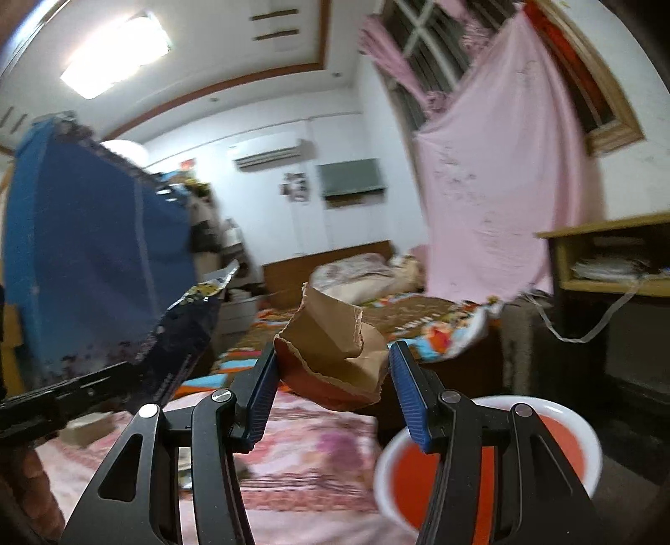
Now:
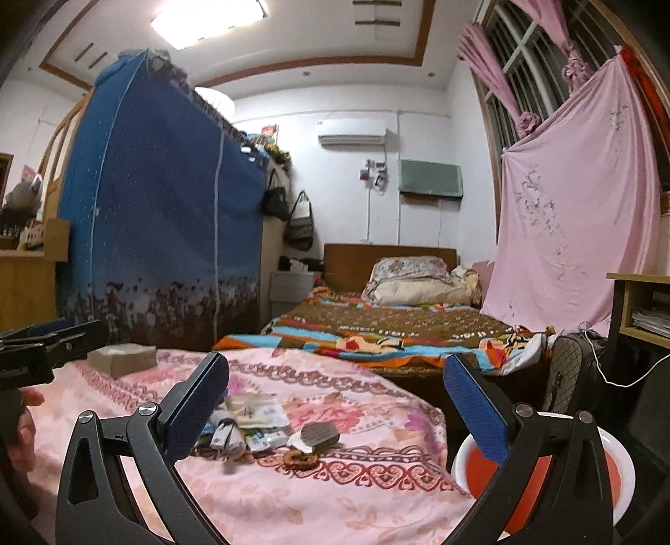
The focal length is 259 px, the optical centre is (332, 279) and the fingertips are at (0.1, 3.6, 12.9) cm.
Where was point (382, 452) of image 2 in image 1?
[285, 478]
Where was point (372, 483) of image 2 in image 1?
[270, 507]
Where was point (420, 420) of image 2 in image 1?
[336, 438]
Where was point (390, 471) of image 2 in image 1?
[287, 495]
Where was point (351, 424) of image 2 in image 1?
[265, 453]
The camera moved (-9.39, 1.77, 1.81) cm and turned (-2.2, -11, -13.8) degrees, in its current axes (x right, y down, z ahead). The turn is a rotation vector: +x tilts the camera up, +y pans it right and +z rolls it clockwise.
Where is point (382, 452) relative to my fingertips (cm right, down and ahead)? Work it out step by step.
Same point in image 1: (285, 478)
Lens distortion: too large to triangulate
Estimated depth ≈ 18.5 cm
Right of the camera ≈ 4.4 cm
Down from the camera ≈ 15.0 cm
Offset = (right, down, depth) - fingertips = (4.4, 15.0, 18.5) - (0.1, 3.6, 12.9) = (4.3, 11.4, 5.6) cm
Between the fingers? no
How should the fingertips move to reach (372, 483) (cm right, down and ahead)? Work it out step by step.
Same point in image 1: (270, 507)
Lens distortion: too large to triangulate
Estimated depth ≈ 14.5 cm
Right of the camera ≈ 3.0 cm
Down from the camera ≈ 15.0 cm
Offset = (right, down, depth) - fingertips = (3.0, 15.0, 14.5) - (0.1, 3.6, 12.9) = (2.9, 11.4, 1.6) cm
Between the fingers? no
